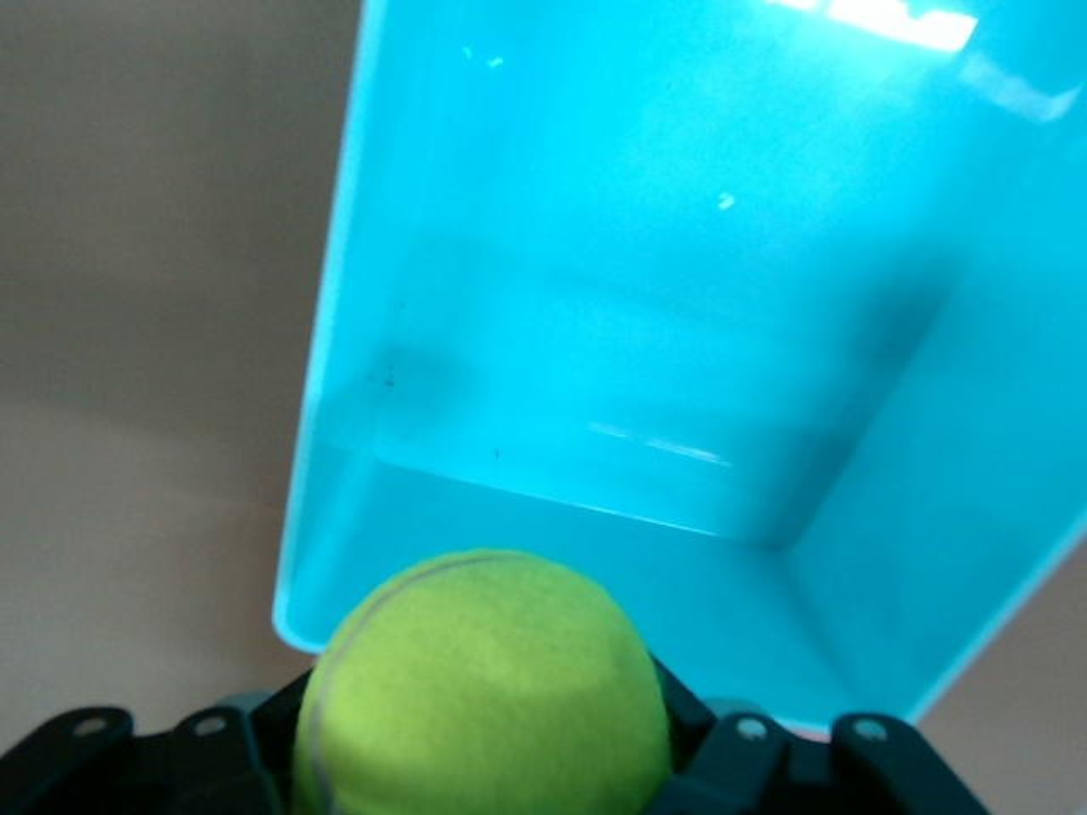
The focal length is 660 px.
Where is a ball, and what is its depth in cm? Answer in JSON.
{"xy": [488, 686], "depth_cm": 10.4}
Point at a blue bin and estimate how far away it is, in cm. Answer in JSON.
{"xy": [704, 304], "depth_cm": 27.4}
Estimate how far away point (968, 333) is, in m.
0.26
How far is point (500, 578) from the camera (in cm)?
12.5
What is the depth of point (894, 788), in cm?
9.0
